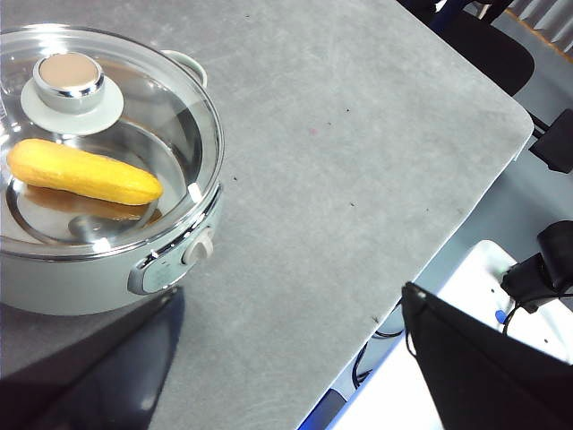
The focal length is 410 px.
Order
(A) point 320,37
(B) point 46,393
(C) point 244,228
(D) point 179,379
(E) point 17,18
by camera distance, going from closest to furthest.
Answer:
(B) point 46,393 < (D) point 179,379 < (C) point 244,228 < (E) point 17,18 < (A) point 320,37

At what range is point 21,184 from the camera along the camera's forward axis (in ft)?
1.29

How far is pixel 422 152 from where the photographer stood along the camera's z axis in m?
0.66

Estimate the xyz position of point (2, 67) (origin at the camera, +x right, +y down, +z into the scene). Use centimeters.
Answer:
(-25.2, -12.9, 35.2)

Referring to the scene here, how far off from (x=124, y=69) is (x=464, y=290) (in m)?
0.49

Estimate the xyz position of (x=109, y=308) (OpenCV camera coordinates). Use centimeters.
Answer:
(-16.5, 8.4, 36.8)

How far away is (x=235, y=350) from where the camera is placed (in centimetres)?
41.6

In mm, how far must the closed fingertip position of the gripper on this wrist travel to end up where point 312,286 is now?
353

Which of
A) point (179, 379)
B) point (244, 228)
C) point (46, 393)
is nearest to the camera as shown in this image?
point (46, 393)

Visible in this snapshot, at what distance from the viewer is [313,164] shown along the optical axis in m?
0.58

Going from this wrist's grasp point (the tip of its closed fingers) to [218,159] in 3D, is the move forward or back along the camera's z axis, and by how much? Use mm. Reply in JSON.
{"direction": "forward", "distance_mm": 238}

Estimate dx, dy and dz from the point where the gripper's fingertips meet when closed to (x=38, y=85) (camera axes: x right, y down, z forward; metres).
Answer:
(-0.178, -0.118, 0.153)

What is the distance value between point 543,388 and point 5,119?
1.448 feet

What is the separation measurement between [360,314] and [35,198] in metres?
0.36

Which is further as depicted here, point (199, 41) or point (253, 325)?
point (199, 41)

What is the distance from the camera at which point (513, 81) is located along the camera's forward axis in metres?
1.50

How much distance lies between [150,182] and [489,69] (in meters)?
1.49

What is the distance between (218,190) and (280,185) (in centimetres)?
17.3

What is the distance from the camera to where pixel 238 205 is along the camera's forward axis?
505mm

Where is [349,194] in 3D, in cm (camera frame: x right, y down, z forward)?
(7.9, -2.9, 57.0)

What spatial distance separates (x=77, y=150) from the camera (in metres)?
0.38

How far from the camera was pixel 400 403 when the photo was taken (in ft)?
1.46

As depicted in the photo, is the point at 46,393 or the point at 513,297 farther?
the point at 513,297

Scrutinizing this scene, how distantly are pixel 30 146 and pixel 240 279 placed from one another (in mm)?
238

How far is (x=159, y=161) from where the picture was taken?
0.45 m

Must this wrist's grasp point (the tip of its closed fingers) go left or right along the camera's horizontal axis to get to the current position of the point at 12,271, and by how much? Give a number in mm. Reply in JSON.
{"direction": "left", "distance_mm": 199}

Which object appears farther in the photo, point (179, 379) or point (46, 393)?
point (179, 379)
